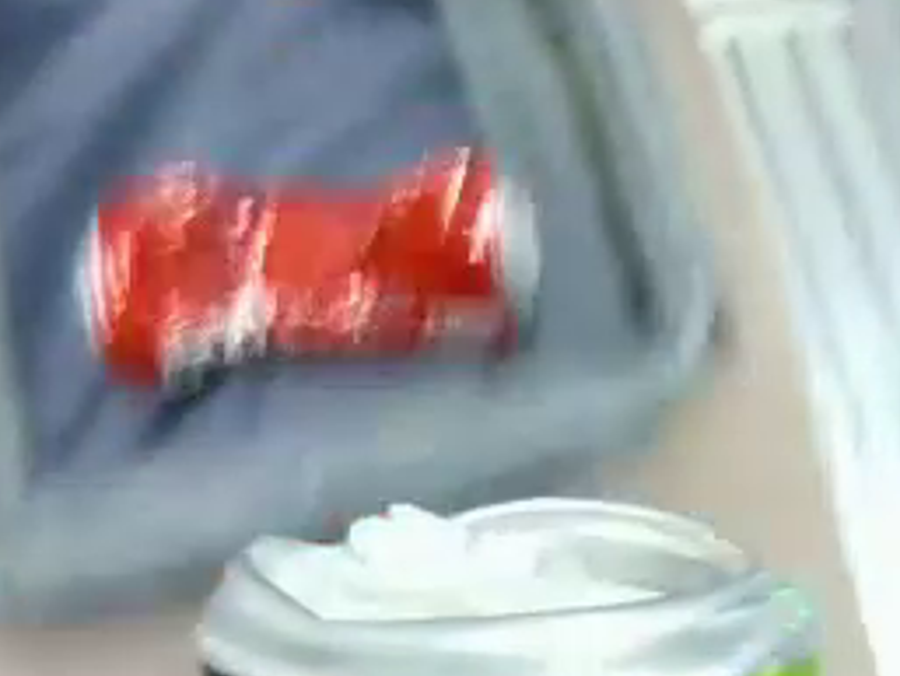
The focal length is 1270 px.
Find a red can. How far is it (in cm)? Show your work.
Location: (211, 267)
Edges: (83, 285), (529, 237)
Size in the image = √((529 - 83)² + (285 - 237)²) = 449 px
True size ≈ 12.6 cm
Distance = focal length · true size / size in the image = 1270 · 12.6 / 449 = 35.6 cm
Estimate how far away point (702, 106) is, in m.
0.40
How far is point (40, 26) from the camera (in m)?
0.40
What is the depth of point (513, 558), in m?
0.12
